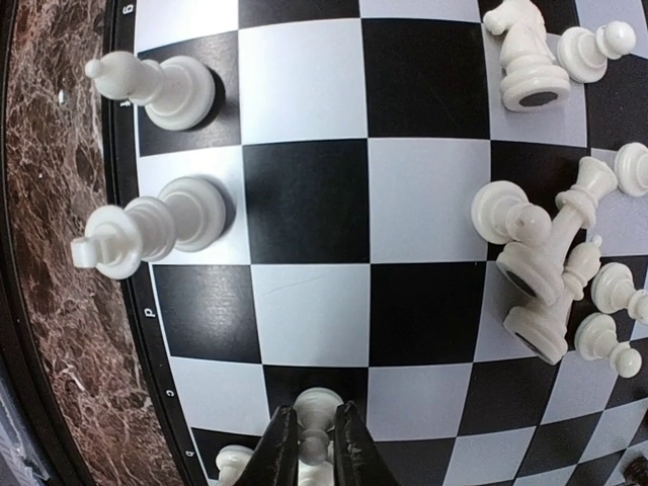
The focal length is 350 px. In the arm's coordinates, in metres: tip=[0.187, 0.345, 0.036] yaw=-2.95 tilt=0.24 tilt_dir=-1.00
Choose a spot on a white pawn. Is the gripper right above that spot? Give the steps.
White pawn: pixel (319, 398)
Where the gripper would land: (318, 404)
Offset right in the image ≈ 0.000 m
Offset up in the image ≈ 0.007 m
Image right, in the arm's axes = (cos(yaw), sin(yaw)) = (cos(-2.95), sin(-2.95)) = (-0.982, -0.190)
Image up, in the arm's axes = (-sin(yaw), cos(yaw)) = (0.190, -0.982)
Move = offset right * image right + offset up * image up = 0.000 * (-0.982, -0.190) + 0.007 * (0.190, -0.982) = (0.001, -0.007) m
New position = tip + move = (0.187, 0.345) + (0.001, -0.007) = (0.188, 0.338) m
Distance to move = sqrt(0.001^2 + (-0.007)^2) = 0.007 m
Lined up (within 0.02 m)? 0.007 < 0.02, so yes
